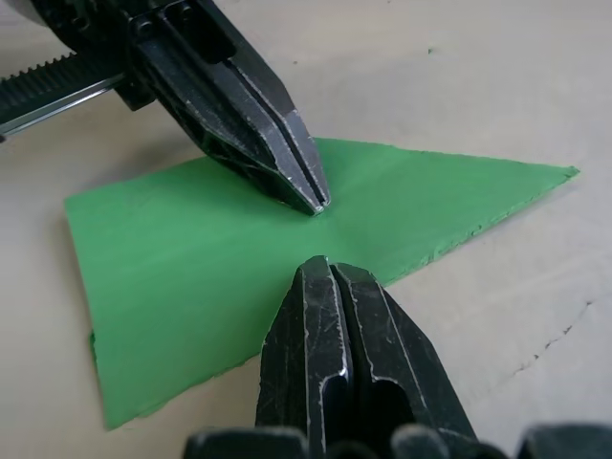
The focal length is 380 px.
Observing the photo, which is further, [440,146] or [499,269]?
[440,146]

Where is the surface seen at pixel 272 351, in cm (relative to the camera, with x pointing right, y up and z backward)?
(-0.6, -2.2, -6.6)

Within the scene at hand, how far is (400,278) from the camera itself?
4.07 inches

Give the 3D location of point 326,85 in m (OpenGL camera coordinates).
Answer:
(0.009, 0.061, -0.160)

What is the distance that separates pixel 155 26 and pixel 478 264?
11.7 centimetres

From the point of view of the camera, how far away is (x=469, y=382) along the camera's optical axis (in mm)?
88

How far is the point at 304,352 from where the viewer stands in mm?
61

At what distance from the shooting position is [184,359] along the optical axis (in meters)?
0.091

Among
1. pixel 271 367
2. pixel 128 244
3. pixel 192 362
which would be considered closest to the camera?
pixel 271 367

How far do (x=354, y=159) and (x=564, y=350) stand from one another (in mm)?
83

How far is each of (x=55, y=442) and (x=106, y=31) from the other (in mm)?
116

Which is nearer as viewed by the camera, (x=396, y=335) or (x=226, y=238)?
(x=396, y=335)

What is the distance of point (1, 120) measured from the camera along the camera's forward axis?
105 millimetres

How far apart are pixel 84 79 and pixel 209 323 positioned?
0.087 metres

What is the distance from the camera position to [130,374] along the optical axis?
0.298 ft

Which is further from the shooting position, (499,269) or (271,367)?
(499,269)

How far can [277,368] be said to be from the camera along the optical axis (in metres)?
0.062

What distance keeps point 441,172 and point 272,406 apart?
3.76 inches

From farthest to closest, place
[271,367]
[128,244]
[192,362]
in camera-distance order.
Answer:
[128,244] → [192,362] → [271,367]

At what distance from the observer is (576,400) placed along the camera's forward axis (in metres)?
0.084

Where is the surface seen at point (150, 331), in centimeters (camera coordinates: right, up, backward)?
(-4.0, -2.7, -9.6)

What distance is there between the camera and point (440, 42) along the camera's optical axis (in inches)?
6.92

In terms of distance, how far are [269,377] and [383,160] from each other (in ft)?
0.297
